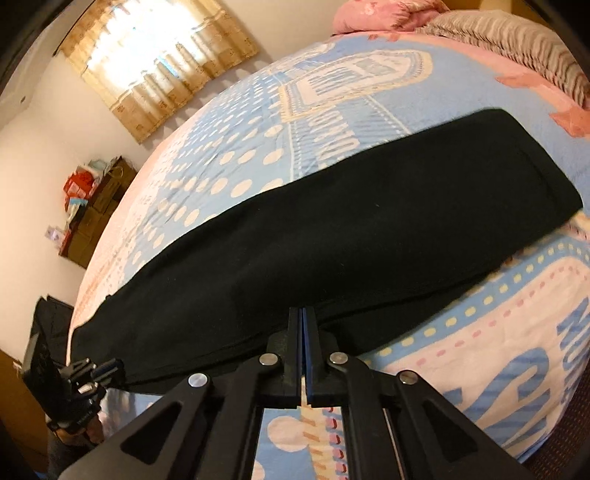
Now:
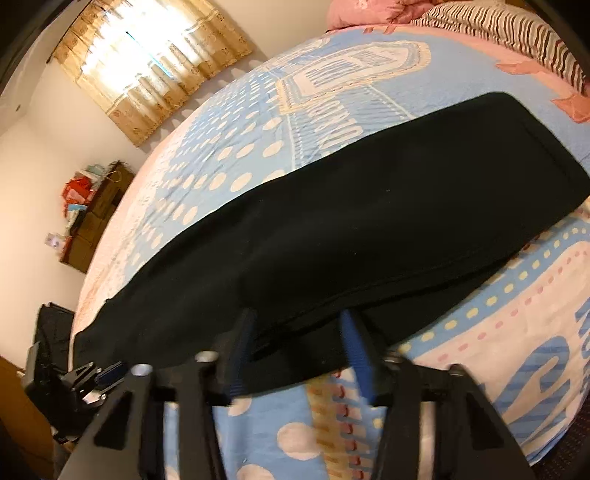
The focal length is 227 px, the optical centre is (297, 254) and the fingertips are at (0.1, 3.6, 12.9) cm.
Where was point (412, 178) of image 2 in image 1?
[401, 194]
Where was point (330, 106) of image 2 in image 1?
[330, 116]
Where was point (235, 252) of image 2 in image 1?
[232, 258]
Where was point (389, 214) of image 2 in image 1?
[377, 228]
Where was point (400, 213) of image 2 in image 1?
[387, 228]
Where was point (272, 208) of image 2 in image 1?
[270, 217]
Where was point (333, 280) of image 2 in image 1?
[323, 287]
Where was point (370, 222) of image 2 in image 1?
[359, 236]
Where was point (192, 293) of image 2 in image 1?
[193, 294]
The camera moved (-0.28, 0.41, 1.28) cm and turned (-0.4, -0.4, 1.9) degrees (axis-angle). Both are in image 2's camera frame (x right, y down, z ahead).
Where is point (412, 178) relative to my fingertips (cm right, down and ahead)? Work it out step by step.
Same point in image 1: (401, 194)
Lens distortion: too large to triangulate
Depth by eye ≈ 12.3 cm
Right of the camera ≈ 7.2 cm
Down from the camera ≈ -4.8 cm
Offset = (right, down, depth) - fingertips = (7.2, -4.8, 12.3) - (0.1, 3.6, 12.9) = (7.1, -8.4, -0.6) cm
Would the fingertips close on that exact spot? no
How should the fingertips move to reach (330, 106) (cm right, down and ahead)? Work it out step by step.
Same point in image 1: (330, 116)
Lens distortion: too large to triangulate
Depth by eye ≈ 24.6 cm
Right of the camera ≈ 4.4 cm
Down from the camera ≈ -19.1 cm
Offset = (right, down, depth) - fingertips = (4.4, -19.1, 24.6) - (0.1, 3.6, 12.9) = (4.3, -22.7, 11.7) cm
Would the fingertips close on that exact spot? no
